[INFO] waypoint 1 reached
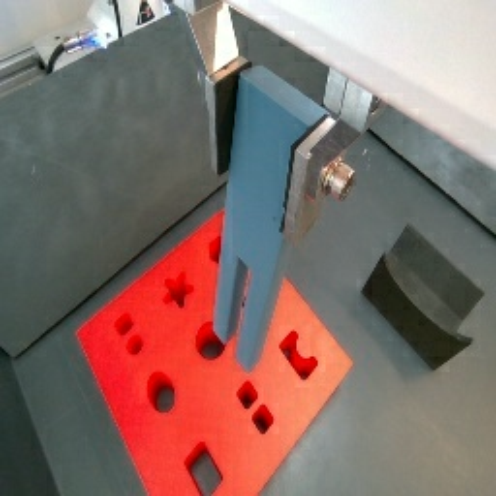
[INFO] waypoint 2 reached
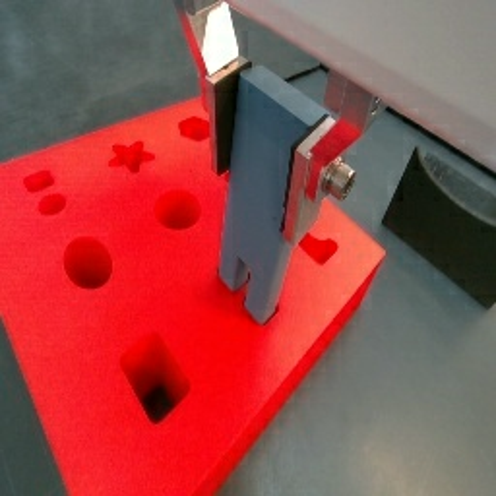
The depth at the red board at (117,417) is 14.0 cm.
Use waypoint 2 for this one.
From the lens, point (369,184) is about 37.7 cm away.
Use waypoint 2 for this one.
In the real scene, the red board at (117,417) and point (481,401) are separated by 25.6 cm, point to point.
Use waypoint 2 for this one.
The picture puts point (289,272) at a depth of 20.6 cm.
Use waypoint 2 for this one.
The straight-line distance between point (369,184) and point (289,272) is 22.4 cm.
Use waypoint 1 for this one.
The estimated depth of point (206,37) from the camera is 12.0 cm.
